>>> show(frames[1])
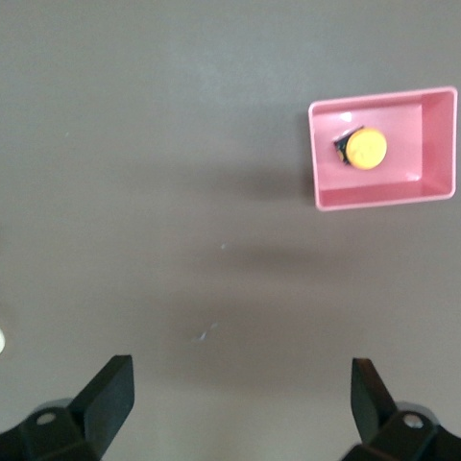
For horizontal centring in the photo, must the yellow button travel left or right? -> left
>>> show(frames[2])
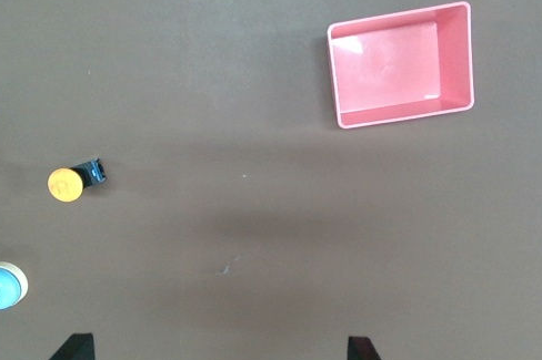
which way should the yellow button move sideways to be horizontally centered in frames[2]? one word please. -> right
